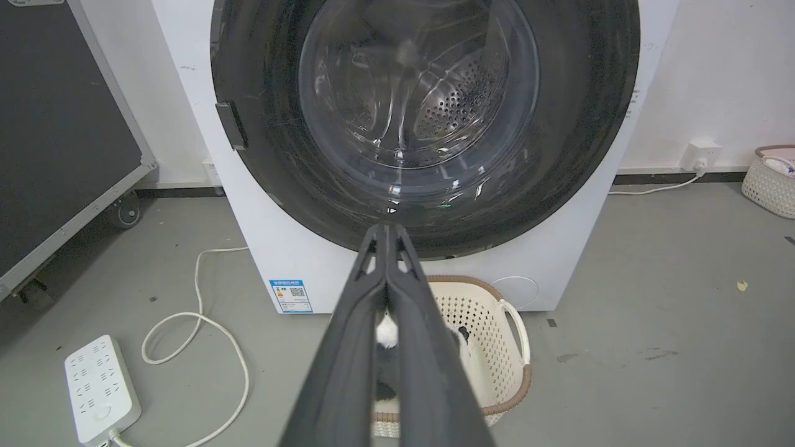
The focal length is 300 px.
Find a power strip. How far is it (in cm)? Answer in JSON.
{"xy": [100, 388], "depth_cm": 56.0}
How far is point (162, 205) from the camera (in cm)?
114.9
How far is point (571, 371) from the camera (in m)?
0.57
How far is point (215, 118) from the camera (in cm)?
40.5
